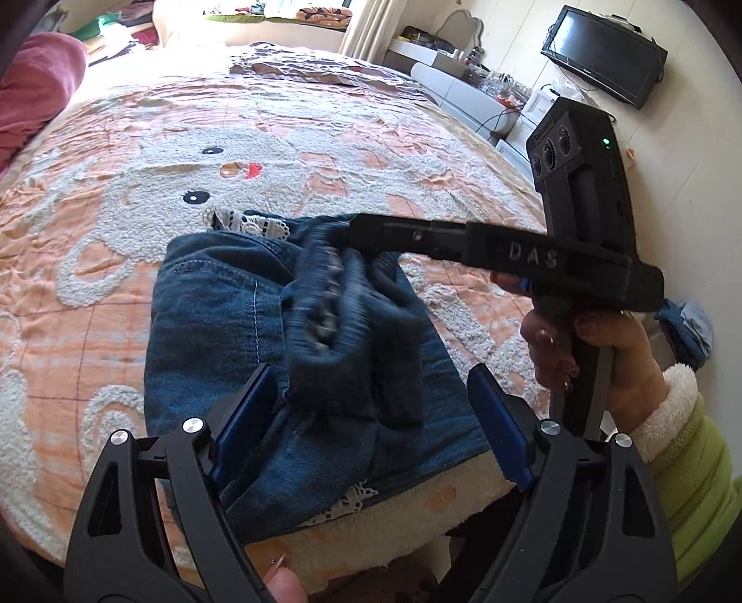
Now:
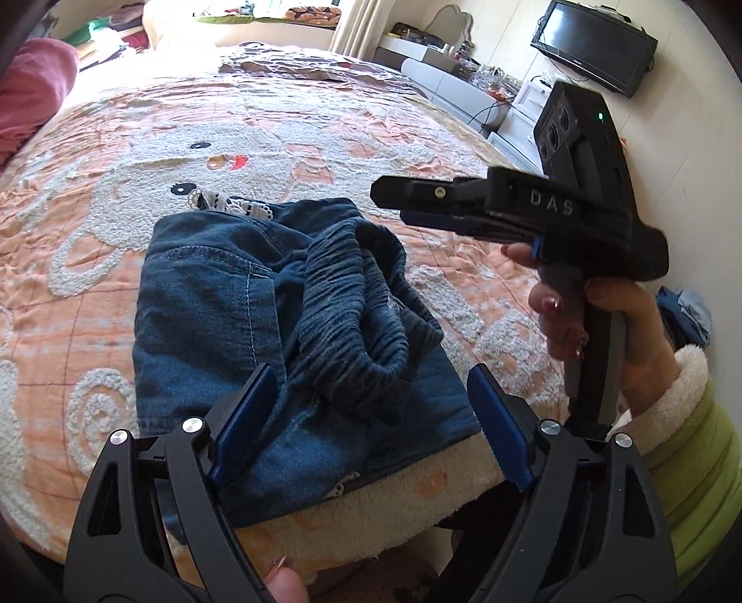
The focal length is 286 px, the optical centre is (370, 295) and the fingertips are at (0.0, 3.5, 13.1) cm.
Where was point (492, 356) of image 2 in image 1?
[502, 376]
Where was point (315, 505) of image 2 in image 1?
[331, 520]
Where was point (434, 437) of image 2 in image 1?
[447, 457]
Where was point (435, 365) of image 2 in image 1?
[449, 387]
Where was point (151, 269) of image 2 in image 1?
[158, 285]
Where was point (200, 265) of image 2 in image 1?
[208, 278]
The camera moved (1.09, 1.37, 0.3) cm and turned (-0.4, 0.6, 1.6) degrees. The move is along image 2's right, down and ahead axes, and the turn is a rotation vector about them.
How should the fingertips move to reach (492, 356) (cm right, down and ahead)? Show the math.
In image 1: (502, 376)
Lens distortion: too large to triangulate
Depth ~ 21.7 cm
Right of the camera ~ 10.1 cm
Down from the camera ~ 5.0 cm
From the fingertips = (right, down, depth) - fingertips = (10.1, 5.0, 21.7) - (0.0, 3.5, 13.1) = (10.1, 1.5, 8.6) cm
Between the fingers? no
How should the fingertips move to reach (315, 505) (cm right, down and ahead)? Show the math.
In image 1: (331, 520)
Lens distortion: too large to triangulate
Depth ~ 12.1 cm
Right of the camera ~ -3.0 cm
Down from the camera ~ 11.3 cm
From the fingertips = (right, down, depth) - fingertips = (-3.0, 11.3, 12.1) - (0.0, 3.5, 13.1) = (-3.0, 7.8, -1.0) cm
Between the fingers? no
